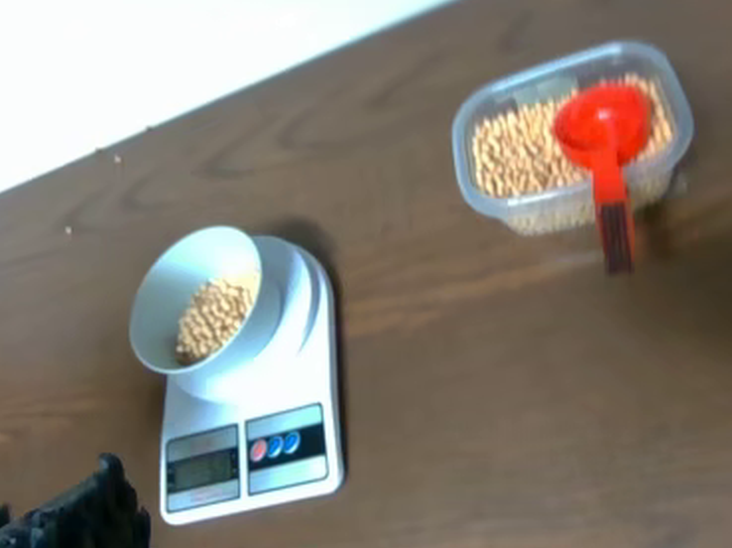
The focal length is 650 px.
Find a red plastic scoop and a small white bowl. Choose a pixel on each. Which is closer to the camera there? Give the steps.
Red plastic scoop: pixel (606, 114), depth ~ 44.2 cm
Small white bowl: pixel (213, 253), depth ~ 52.1 cm
Compare the depths: 44.2 < 52.1
Closer: red plastic scoop
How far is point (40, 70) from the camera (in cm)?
67.8
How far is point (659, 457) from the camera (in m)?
0.391
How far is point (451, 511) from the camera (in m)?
0.423
